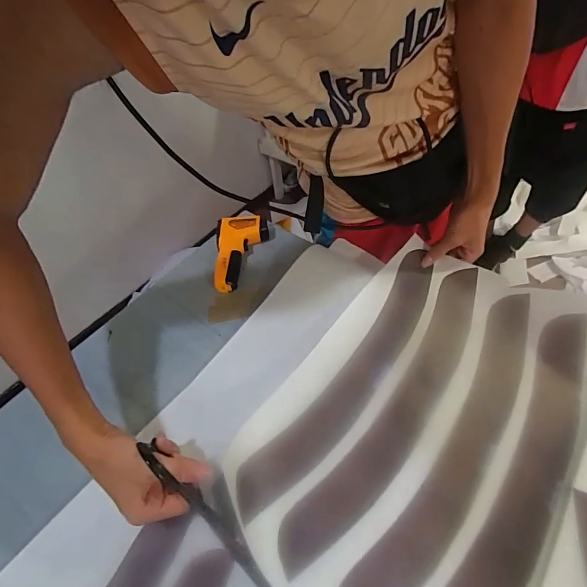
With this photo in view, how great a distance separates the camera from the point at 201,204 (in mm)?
1671

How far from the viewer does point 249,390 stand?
499mm

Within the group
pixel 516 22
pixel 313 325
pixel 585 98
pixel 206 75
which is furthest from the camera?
pixel 585 98

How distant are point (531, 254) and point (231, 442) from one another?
154.7 centimetres

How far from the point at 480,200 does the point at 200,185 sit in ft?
4.480

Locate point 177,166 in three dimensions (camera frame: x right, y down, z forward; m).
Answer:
(-0.497, -0.545, 1.639)

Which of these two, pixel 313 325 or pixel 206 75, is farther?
pixel 313 325

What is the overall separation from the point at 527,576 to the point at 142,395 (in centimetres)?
46.1

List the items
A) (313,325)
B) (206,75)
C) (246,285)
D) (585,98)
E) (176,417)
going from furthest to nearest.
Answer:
(585,98) > (246,285) > (313,325) > (176,417) > (206,75)

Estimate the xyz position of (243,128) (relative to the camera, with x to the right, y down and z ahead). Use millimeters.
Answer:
(-228, -756, 1747)

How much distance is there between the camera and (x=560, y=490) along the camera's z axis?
1.298 feet

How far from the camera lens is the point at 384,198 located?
0.561 metres

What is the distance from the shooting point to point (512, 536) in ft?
1.248

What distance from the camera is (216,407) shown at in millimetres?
482

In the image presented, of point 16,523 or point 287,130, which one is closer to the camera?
point 287,130

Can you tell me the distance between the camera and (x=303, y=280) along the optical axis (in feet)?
1.873

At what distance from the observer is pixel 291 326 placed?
0.545 m

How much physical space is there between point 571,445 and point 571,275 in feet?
4.234

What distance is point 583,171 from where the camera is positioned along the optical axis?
122.5cm

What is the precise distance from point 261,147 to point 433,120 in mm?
1459

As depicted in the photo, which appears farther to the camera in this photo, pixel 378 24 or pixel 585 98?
pixel 585 98

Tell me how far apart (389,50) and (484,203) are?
0.301 meters

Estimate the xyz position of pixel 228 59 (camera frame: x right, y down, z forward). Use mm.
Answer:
(-44, -159, 260)
